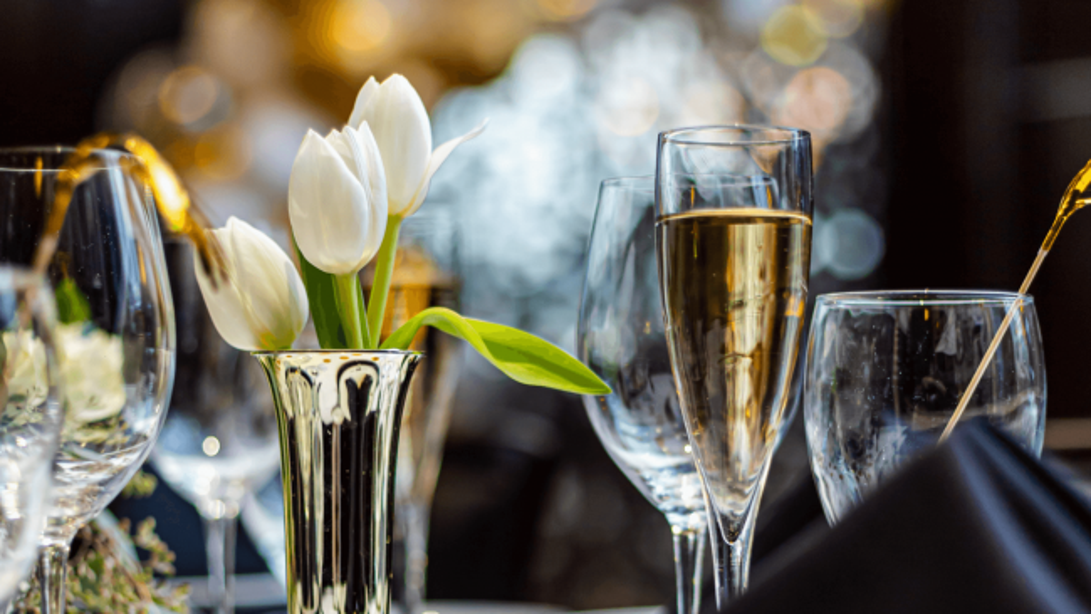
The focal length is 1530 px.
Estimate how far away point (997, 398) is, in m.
0.538
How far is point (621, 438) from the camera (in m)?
0.644
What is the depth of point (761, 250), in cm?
56.0
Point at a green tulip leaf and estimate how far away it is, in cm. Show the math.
Location: (507, 351)
Edges: (408, 321), (608, 386)
Size in the image = √((608 − 408)² + (386 − 321)²) = 210 px
Physical size ≈ 7.8 cm
Depth = focal length × physical size ÷ size in the image = 1530 × 7.8 ÷ 210 = 56.8 cm
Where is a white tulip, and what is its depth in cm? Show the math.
Location: (338, 200)
Edges: (338, 274), (339, 131)
Size in the image = √((339 − 338)² + (274 − 131)²) = 143 px
Physical size ≈ 4.9 cm
Depth = focal length × physical size ÷ size in the image = 1530 × 4.9 ÷ 143 = 52.4 cm
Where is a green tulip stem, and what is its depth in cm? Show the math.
Location: (383, 277)
Edges: (375, 346), (393, 215)
Size in the image = √((393 − 375)² + (346 − 215)²) = 132 px
Physical size ≈ 5.0 cm
Depth = focal length × physical size ÷ size in the image = 1530 × 5.0 ÷ 132 = 58.0 cm
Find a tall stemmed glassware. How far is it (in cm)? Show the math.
Location: (734, 307)
Edges: (734, 126), (734, 596)
Size in the image = 596 − 126 = 470 px
Physical size ≈ 17.2 cm
Depth = focal length × physical size ÷ size in the image = 1530 × 17.2 ÷ 470 = 56.0 cm
